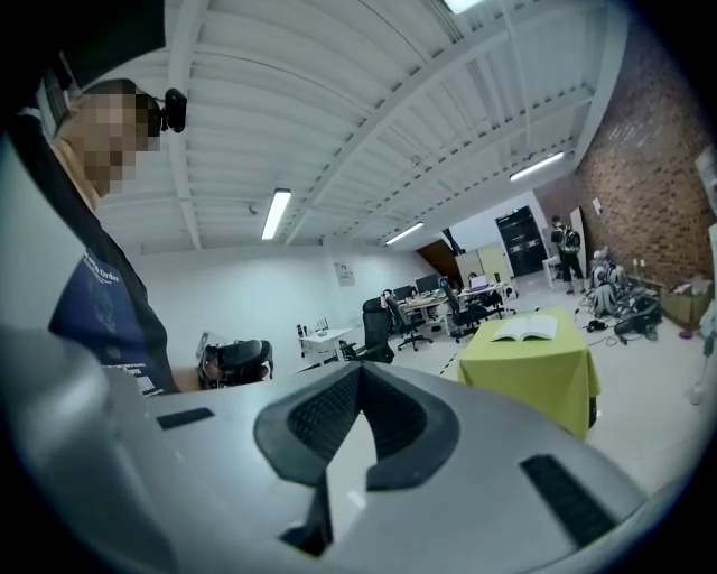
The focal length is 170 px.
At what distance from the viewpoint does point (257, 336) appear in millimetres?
2651

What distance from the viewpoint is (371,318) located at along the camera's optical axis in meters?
2.163

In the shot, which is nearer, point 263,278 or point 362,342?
point 263,278

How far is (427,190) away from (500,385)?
3.465m

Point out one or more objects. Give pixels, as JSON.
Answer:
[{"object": "book", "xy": [528, 327]}]

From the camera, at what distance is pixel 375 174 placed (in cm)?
230.3

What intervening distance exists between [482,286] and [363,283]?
8.827 feet

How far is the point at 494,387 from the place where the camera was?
0.610 meters

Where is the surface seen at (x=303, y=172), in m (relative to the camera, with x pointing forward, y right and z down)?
(1.891, -0.752, -1.418)

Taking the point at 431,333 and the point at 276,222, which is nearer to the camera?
the point at 276,222

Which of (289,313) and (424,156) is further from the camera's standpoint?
(289,313)

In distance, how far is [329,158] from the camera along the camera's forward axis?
1.804m

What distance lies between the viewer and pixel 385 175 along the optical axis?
2.382 meters

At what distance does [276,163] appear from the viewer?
161.3 centimetres

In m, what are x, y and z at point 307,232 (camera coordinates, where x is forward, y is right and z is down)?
(3.612, -1.209, -1.118)

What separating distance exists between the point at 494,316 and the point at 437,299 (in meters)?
1.312

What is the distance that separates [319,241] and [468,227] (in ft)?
23.820

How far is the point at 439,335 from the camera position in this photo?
321.7cm
